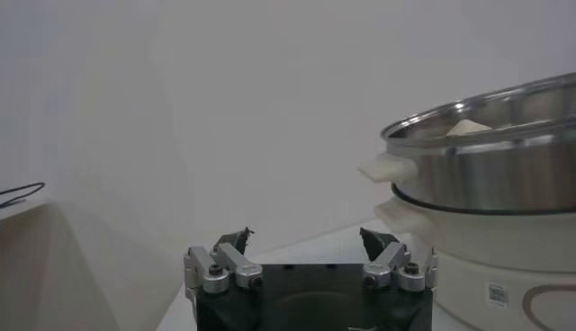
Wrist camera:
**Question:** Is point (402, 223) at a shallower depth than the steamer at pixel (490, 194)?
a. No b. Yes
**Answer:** a. No

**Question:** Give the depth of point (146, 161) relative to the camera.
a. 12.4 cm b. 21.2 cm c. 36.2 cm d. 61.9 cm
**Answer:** d. 61.9 cm

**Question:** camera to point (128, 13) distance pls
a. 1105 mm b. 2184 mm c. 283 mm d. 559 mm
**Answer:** d. 559 mm

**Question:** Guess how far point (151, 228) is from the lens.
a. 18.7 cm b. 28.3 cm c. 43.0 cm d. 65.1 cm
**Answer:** d. 65.1 cm

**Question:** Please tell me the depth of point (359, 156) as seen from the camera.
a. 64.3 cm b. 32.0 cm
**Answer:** a. 64.3 cm

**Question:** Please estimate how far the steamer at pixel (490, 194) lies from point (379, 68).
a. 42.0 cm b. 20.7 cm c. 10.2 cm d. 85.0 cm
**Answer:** a. 42.0 cm

